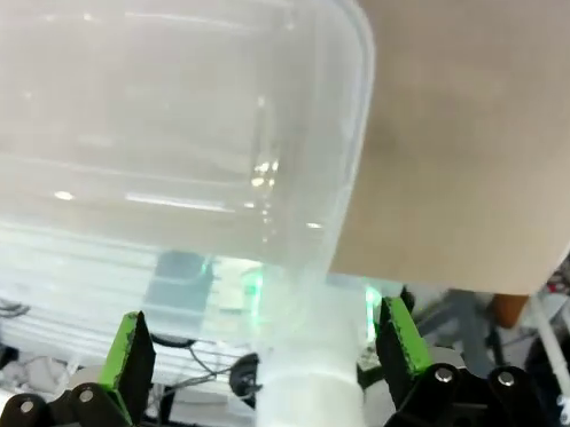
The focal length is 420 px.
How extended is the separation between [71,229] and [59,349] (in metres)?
0.519

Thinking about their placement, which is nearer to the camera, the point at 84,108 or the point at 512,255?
the point at 84,108

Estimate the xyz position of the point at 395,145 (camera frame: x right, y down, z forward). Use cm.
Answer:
(7.4, -4.5, 27.3)

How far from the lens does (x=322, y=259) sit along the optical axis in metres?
0.332

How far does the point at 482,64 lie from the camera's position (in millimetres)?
235

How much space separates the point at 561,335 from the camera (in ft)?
5.271

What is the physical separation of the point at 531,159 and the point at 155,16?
10.90 inches

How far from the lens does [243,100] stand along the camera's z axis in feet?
0.848

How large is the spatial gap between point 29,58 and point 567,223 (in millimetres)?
441

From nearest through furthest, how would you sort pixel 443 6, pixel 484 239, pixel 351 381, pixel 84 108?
pixel 443 6, pixel 84 108, pixel 484 239, pixel 351 381

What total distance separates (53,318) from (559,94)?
0.773 m

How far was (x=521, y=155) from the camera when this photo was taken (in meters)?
0.270

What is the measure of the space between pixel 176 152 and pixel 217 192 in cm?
4.2

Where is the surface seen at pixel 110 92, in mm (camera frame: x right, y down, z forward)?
(-116, -82, 255)

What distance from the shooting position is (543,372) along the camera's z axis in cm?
160.6

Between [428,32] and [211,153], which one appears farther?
[211,153]

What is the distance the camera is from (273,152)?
280mm

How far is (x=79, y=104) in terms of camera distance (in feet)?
0.854

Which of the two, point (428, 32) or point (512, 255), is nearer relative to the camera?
point (428, 32)

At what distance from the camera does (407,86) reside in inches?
9.76

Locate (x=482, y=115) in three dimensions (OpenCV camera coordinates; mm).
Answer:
(134, -66, 255)

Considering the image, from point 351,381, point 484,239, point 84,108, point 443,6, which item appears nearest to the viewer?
point 443,6

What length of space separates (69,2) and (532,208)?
1.210 feet
